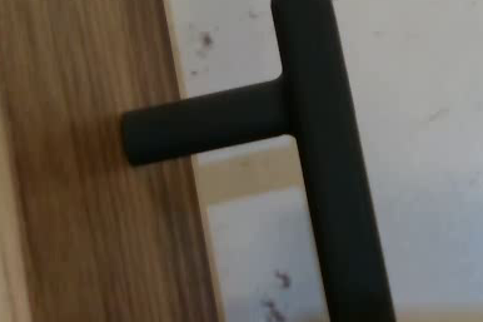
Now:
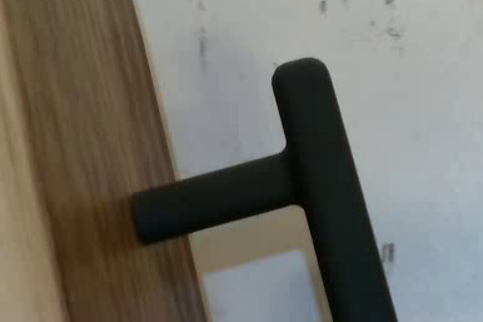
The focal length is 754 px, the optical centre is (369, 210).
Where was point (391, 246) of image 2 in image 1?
out of view
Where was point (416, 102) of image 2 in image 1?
out of view
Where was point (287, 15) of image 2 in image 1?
out of view
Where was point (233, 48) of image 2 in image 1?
out of view
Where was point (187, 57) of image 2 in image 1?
out of view
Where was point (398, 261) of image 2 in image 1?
out of view
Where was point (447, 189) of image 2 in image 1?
out of view
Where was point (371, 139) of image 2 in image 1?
out of view
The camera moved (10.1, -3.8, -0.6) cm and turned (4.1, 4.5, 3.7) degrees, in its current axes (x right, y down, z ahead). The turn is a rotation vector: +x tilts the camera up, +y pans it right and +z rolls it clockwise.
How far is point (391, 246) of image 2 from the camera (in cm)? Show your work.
Match in image 1: out of view, so can't triangulate
Depth by eye ≈ 24.9 cm
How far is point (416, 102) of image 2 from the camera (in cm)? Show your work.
Match in image 1: out of view, so can't triangulate
Depth by eye ≈ 25.6 cm
